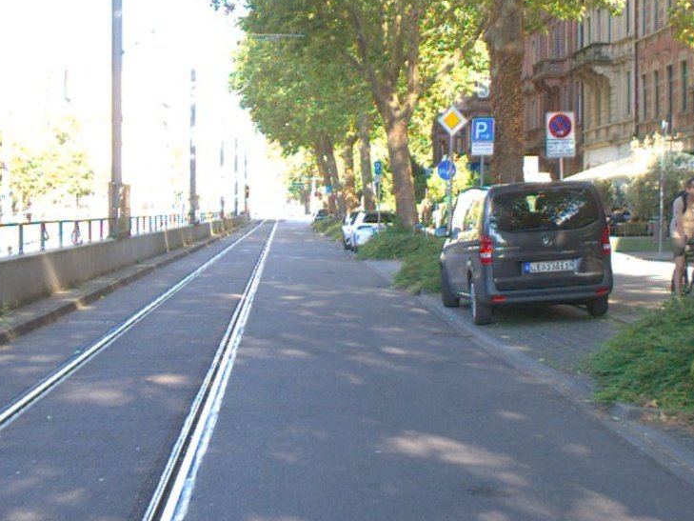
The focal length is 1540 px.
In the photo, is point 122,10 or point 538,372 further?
point 122,10

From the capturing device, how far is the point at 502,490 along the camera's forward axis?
9470 millimetres

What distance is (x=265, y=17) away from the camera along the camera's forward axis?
4661 centimetres

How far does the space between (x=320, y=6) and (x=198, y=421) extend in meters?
37.8

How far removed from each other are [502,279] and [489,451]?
1029 cm

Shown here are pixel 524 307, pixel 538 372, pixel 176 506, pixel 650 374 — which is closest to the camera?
pixel 176 506

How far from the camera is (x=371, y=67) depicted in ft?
161

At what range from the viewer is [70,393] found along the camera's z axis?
575 inches

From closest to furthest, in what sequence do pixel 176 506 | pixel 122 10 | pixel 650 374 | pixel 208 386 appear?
1. pixel 176 506
2. pixel 650 374
3. pixel 208 386
4. pixel 122 10

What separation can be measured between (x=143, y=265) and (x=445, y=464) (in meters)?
29.3

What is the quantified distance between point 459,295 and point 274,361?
24.3ft

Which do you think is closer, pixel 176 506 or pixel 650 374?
pixel 176 506

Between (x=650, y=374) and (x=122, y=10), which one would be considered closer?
(x=650, y=374)

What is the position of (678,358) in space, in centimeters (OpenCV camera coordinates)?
(254, 71, 1192)

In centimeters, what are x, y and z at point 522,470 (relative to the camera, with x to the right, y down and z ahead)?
(115, 131, 1020)

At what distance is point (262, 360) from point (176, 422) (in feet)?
16.7

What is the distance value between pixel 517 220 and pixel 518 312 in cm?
125

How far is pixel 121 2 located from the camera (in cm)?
3494

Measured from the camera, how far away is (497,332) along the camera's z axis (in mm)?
21494

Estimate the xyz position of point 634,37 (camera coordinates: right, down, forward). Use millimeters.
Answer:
(12901, -9541, 69325)

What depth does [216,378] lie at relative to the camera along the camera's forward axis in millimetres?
15578

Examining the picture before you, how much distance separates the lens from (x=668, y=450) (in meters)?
10.9

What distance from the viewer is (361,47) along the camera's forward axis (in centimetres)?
4887
